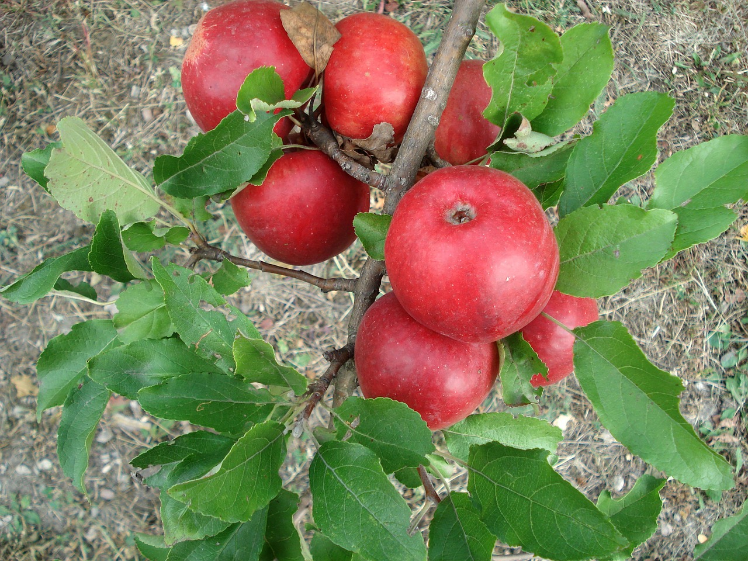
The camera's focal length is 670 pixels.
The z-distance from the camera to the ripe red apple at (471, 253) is 10.0 inches.
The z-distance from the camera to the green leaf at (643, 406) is 10.8 inches.
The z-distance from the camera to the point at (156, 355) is 12.5 inches.
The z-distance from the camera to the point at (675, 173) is 11.8 inches.
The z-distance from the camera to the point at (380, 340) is 12.7 inches.
